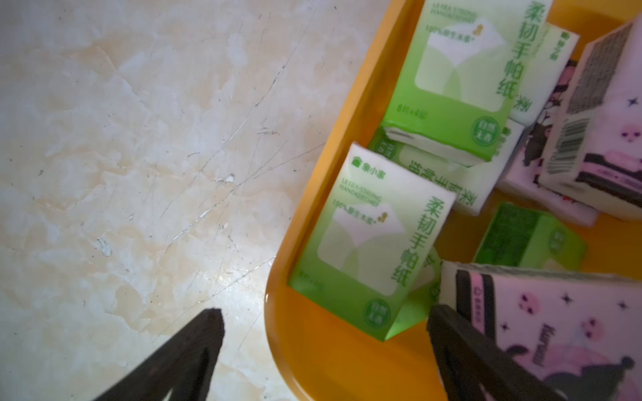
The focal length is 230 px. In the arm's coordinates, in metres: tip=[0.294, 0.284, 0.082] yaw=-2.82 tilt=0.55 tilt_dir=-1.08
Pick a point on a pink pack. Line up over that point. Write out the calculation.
Pink pack: pixel (555, 330)
Where the gripper would land: (326, 312)
Gap right in the picture ≈ 0.090 m
Gap up in the picture ≈ 0.003 m
Picture right, in the arm's axes = (cos(yaw), sin(yaw)) = (cos(-2.82), sin(-2.82)) = (-0.949, -0.316)
Picture up, in the arm's axes = (-sin(yaw), cos(yaw)) = (0.316, -0.949)
Move = gap right × picture right + gap up × picture up = 0.090 × (-0.949, -0.316) + 0.003 × (0.316, -0.949) = (-0.084, -0.031) m
New position = tip + move = (0.294, 0.284) + (-0.084, -0.031) = (0.210, 0.253) m
Distance to move = √((-0.084)² + (-0.031)²) = 0.090 m
Lined up to begin with (within 0.02 m)? 0.090 ≥ 0.02, so no
